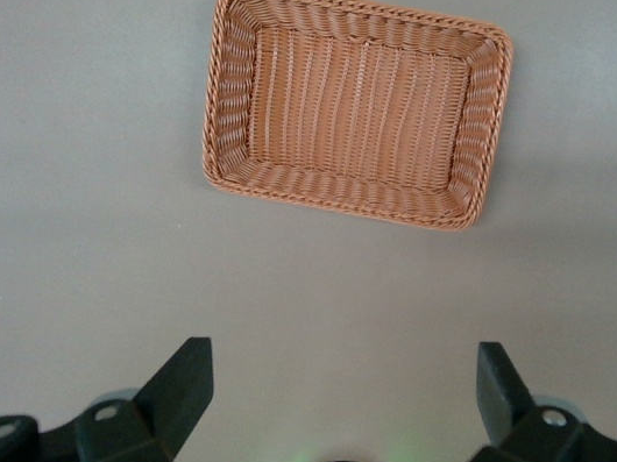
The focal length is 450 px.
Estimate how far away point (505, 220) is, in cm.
61.1
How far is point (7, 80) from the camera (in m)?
0.589
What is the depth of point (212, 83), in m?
0.528
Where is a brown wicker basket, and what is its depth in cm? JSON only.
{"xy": [353, 106], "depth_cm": 58.2}
